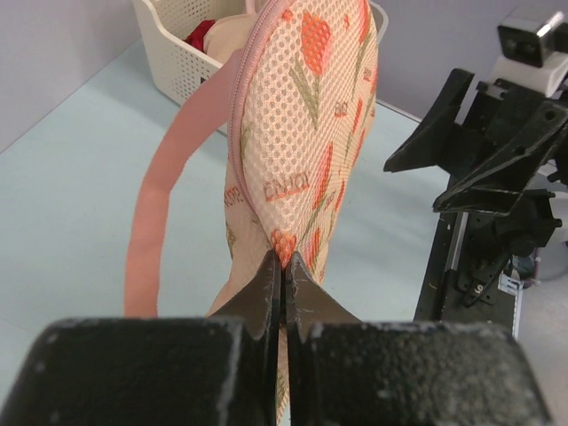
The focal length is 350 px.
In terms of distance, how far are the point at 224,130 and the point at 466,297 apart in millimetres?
505

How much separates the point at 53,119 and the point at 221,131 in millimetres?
286

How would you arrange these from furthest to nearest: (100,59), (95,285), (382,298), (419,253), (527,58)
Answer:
(100,59) → (419,253) → (382,298) → (95,285) → (527,58)

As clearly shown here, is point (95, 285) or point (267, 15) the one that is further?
point (95, 285)

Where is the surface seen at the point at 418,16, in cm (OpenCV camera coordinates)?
(24.8, -37.7, 64.9)

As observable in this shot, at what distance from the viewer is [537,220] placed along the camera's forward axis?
0.487 m

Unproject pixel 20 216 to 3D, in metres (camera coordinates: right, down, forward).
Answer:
(-0.393, 0.000, 0.507)

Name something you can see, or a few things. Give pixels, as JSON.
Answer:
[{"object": "pink edge strip", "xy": [151, 221]}]

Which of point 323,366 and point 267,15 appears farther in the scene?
point 267,15

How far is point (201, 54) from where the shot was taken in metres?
0.504

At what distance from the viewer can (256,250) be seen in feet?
0.479

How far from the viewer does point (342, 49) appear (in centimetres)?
15.0

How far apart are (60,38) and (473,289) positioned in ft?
2.562

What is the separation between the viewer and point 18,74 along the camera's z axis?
51.5 cm

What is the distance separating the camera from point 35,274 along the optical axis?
1.552ft

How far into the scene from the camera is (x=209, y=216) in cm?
55.8

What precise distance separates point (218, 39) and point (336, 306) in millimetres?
634

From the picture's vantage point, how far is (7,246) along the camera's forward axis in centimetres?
48.4
